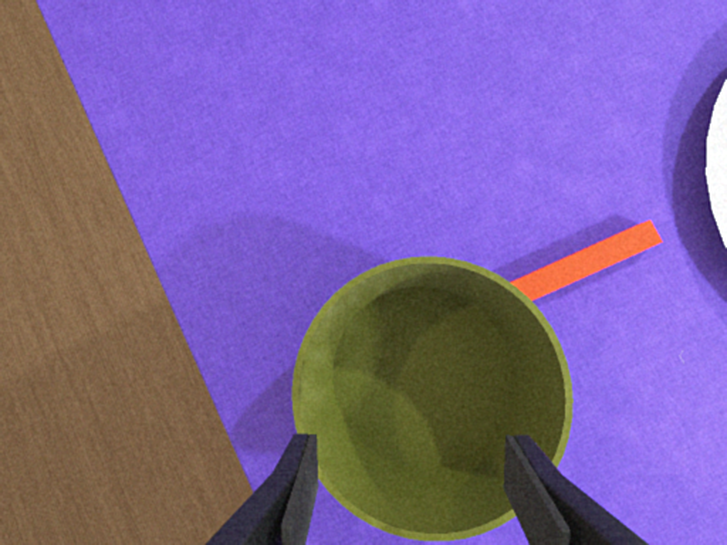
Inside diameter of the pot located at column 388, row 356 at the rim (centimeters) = 12.2
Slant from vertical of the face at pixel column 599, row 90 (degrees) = 90
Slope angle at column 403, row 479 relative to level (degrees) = 81
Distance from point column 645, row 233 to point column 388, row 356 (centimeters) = 16.9
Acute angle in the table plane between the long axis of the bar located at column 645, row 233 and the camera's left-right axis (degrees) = 24
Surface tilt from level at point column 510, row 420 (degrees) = 80
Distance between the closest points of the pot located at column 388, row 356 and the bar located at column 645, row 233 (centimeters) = 1.2
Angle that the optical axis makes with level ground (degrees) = 83
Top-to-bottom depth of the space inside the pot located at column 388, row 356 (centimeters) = 5.8
